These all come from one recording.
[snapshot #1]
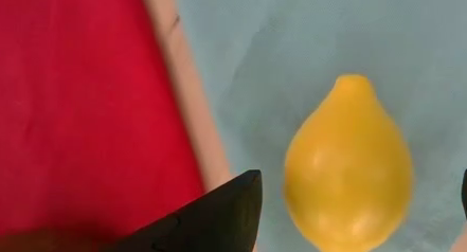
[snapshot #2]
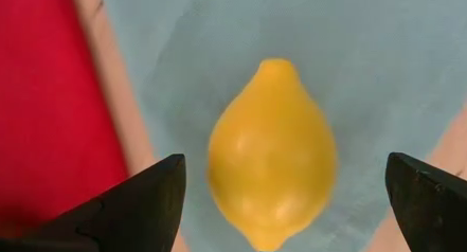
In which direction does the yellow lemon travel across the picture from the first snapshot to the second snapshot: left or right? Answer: left
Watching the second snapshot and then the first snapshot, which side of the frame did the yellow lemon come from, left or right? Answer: left
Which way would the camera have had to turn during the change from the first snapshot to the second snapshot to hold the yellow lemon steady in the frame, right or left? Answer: left
